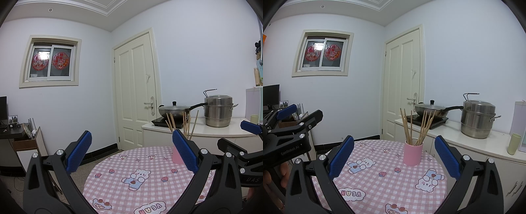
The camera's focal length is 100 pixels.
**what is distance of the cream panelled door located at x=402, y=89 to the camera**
Around 1503 mm

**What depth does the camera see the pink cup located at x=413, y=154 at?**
Around 383 mm

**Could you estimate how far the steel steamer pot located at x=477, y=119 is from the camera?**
Around 470 mm

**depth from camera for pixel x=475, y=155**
Around 367 mm

